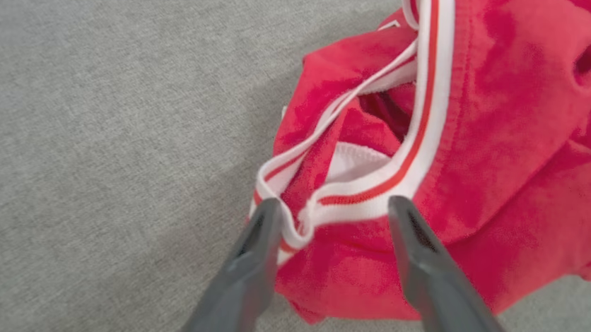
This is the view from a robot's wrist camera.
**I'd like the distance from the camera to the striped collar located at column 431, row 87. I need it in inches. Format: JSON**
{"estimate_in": 5.1}

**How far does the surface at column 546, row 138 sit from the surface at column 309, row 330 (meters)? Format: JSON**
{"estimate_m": 0.121}

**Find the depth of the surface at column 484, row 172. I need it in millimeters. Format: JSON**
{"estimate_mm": 118}

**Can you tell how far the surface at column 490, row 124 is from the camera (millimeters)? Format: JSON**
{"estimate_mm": 121}

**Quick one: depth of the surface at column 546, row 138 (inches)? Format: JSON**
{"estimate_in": 4.4}

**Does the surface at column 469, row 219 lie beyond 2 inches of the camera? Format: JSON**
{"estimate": true}

